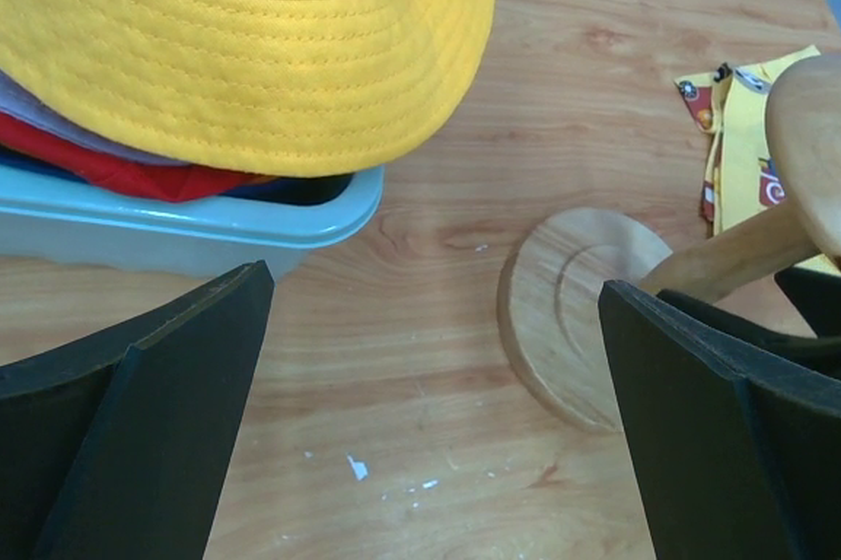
Would the cloth located at (174, 184) be cut away before the middle if you cropped the photo bit by bit from its left side? Yes.
If the image were cropped to keep only x < width / 2, would the part of the cloth located at (174, 184) be cut out? No.
Which side edge of the frame is the yellow hat located at (264, 16) farthest from: right or left? Right.
Which way should the gripper drift, left or right, to bump into the yellow hat located at (264, 16)? Left.
